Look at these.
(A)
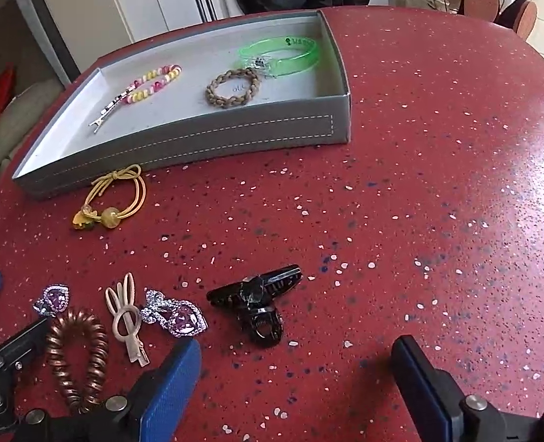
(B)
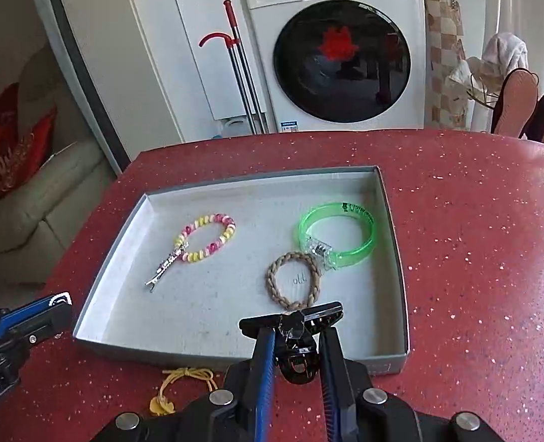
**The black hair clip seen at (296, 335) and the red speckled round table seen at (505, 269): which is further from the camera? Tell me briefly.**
It would be the red speckled round table.

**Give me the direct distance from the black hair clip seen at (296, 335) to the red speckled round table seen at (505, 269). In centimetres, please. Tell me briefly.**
Best guess: 23.6 centimeters.

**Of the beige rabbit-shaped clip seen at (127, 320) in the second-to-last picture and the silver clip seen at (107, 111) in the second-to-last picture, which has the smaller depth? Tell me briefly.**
That's the beige rabbit-shaped clip.

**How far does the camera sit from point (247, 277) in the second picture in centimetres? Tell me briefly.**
28.4 centimeters or so.

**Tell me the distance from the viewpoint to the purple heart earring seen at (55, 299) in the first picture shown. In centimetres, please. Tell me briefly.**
About 15.3 centimeters from the camera.

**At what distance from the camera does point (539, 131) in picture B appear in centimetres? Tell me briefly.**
Estimated at 56.5 centimeters.

